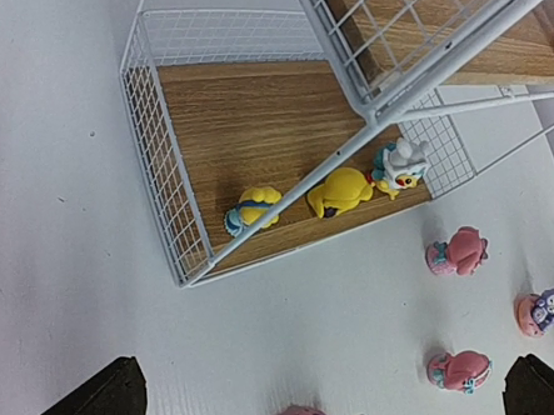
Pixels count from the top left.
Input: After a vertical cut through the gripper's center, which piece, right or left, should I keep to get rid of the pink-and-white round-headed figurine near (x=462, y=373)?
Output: left
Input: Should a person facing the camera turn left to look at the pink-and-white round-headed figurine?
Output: yes
